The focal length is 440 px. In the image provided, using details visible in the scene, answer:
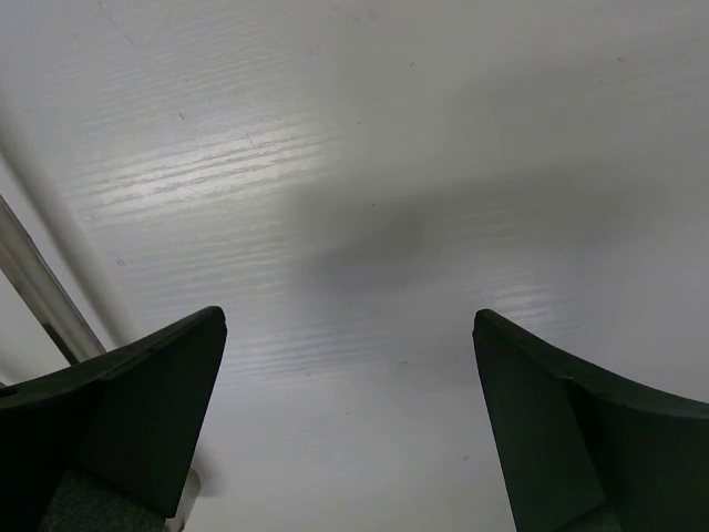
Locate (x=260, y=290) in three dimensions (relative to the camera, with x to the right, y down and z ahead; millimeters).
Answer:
(-48, 13, 201)

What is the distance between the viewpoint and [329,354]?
20.8cm

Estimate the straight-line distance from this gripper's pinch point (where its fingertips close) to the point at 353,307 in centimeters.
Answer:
5.2

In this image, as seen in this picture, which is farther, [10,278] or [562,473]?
[10,278]

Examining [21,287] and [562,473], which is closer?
[562,473]

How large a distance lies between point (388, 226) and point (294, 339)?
0.230 ft

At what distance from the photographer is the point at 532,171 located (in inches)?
7.16

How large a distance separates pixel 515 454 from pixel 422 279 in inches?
3.82

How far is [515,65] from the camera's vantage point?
17.2 cm

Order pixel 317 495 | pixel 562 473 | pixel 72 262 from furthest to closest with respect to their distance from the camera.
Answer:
1. pixel 317 495
2. pixel 72 262
3. pixel 562 473

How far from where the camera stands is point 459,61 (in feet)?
0.565

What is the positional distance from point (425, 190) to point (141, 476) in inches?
5.57

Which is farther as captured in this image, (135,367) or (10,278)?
(10,278)

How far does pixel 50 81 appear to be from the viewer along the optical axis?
18.0 centimetres

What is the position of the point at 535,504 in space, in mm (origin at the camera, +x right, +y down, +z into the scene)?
(38, 54, 96)

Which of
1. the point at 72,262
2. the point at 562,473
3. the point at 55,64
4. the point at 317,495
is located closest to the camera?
the point at 562,473

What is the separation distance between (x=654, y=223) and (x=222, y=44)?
19.6cm

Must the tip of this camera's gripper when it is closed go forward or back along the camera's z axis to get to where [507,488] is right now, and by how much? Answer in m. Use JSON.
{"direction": "back", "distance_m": 0.034}

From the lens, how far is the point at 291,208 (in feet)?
0.624

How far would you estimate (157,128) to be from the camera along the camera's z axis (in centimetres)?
18.3

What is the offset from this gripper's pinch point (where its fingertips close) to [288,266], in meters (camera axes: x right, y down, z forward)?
(-0.028, -0.017, 0.048)

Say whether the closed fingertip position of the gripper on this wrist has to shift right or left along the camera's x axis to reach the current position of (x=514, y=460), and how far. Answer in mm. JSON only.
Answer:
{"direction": "right", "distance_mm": 44}

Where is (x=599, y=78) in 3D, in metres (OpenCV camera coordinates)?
(0.094, -0.074, 0.171)

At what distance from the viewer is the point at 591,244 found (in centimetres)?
18.9

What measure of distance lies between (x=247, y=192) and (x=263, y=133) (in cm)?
2.6

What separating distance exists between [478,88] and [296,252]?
103 millimetres

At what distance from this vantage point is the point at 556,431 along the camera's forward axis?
0.085 meters
